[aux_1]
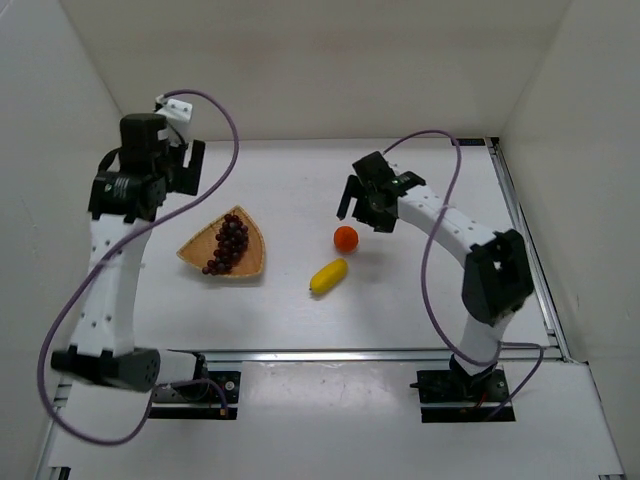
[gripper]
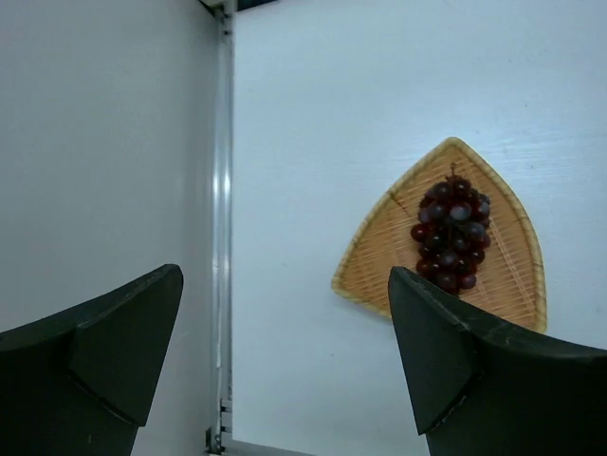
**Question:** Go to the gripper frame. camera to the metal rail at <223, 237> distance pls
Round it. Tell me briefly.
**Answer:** Maybe 0.58 metres.

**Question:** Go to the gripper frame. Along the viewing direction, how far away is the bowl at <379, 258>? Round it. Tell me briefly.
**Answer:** It's about 0.45 metres away.

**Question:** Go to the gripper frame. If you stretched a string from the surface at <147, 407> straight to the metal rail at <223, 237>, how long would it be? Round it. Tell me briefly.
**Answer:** Best guess: 0.47 metres.

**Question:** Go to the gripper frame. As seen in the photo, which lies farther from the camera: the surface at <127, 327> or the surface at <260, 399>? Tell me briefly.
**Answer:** The surface at <260, 399> is the farther one.

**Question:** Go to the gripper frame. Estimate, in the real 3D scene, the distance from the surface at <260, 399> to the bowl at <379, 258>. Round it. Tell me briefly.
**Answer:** Roughly 0.27 metres.

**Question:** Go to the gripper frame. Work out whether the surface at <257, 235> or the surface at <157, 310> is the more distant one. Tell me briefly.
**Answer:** The surface at <257, 235>.

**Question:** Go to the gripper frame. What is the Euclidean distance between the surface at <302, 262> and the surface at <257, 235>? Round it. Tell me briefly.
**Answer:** They're about 0.08 metres apart.

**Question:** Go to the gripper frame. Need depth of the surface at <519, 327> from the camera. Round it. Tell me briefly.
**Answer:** That's 0.08 metres.

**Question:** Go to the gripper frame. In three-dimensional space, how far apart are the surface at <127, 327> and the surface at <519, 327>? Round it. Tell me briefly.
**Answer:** Around 0.10 metres, point to point.

